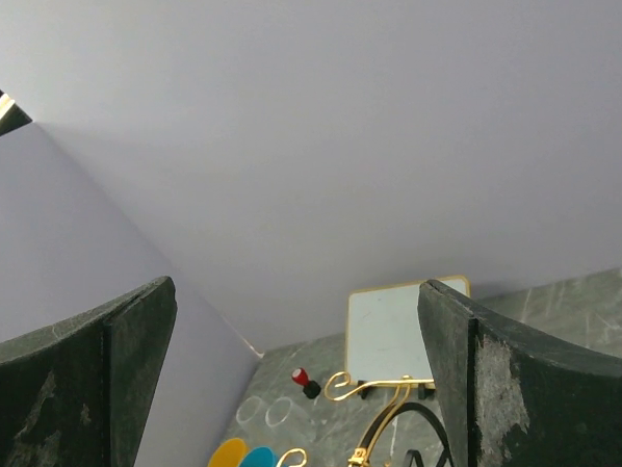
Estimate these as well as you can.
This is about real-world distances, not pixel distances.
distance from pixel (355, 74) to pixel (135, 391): 67.6 centimetres
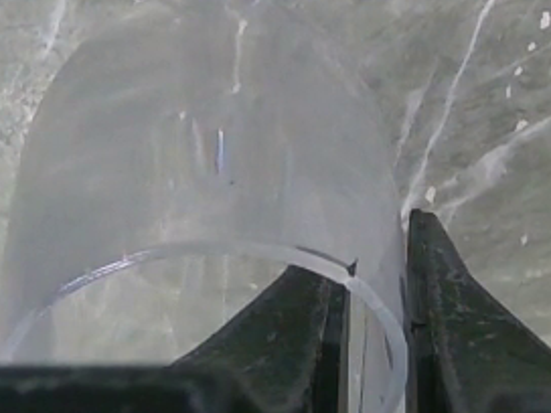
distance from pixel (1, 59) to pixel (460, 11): 16.0 centimetres
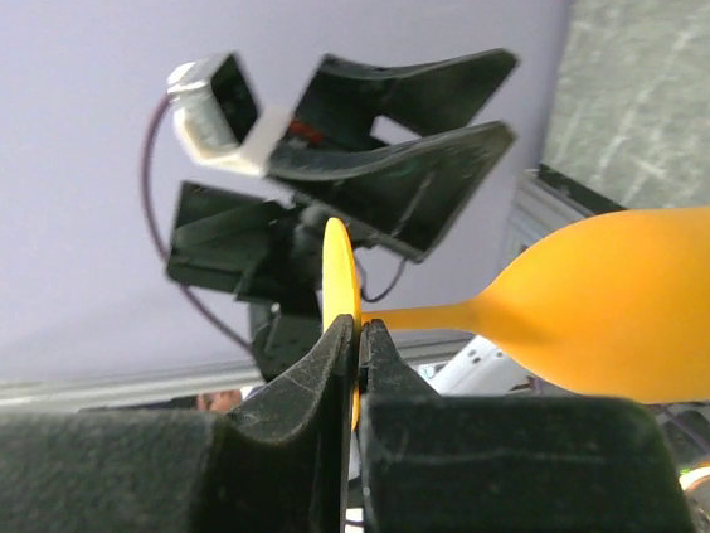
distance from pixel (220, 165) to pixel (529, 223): 54.7 centimetres
